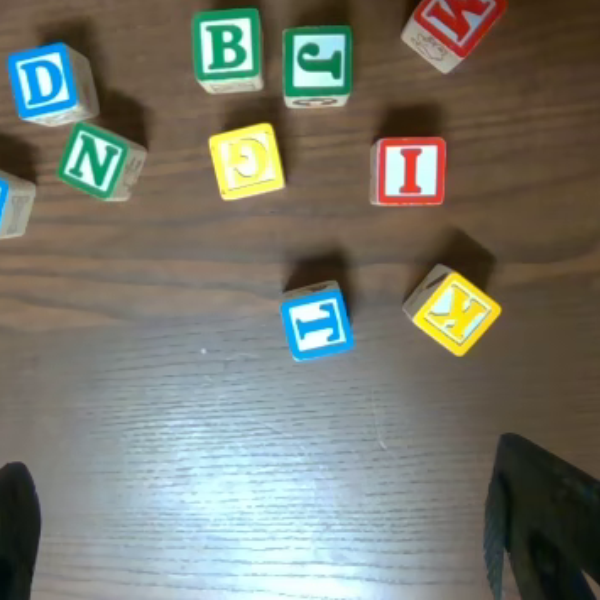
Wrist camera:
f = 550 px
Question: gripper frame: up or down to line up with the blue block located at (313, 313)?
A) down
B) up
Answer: A

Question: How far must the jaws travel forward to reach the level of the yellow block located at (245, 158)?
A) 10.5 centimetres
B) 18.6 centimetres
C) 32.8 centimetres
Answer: B

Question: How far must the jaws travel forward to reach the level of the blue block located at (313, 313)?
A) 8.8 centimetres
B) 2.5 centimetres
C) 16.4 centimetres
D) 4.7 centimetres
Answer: C

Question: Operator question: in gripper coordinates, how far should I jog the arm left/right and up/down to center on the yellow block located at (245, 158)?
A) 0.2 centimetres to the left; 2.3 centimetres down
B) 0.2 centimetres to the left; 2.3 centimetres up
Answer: B

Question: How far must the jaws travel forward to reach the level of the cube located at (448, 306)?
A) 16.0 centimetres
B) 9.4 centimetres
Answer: A

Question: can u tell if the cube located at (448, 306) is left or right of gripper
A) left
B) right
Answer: B

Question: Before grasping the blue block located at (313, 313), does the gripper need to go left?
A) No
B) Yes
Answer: A

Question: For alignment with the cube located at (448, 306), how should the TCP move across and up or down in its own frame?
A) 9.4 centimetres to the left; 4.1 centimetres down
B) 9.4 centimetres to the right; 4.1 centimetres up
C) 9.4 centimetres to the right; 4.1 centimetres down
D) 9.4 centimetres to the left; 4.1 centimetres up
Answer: C

